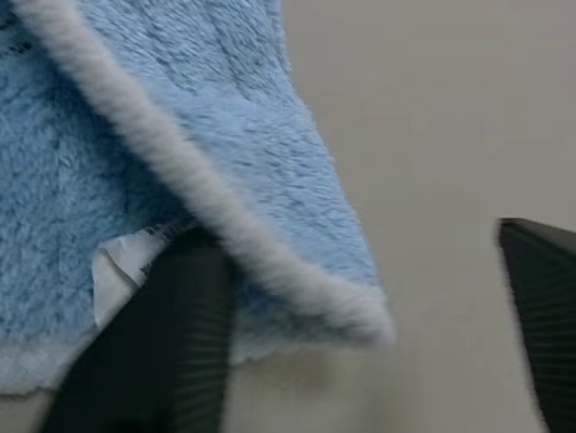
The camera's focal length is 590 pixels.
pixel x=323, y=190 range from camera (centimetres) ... 11.5
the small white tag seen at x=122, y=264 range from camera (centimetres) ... 9.2
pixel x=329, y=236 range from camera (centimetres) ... 10.9
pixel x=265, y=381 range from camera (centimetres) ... 11.7
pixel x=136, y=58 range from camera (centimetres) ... 9.5
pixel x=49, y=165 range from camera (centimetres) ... 8.8
